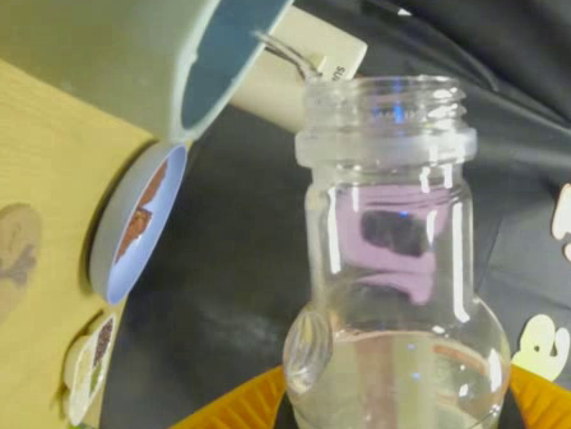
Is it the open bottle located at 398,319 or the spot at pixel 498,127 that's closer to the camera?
the open bottle located at 398,319
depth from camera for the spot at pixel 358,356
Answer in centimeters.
9.4 centimeters
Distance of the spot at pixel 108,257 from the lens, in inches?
12.8 inches
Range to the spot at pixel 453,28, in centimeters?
88.9 centimeters
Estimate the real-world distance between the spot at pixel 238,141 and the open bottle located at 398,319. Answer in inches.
31.6 inches
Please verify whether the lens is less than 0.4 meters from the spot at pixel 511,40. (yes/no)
no
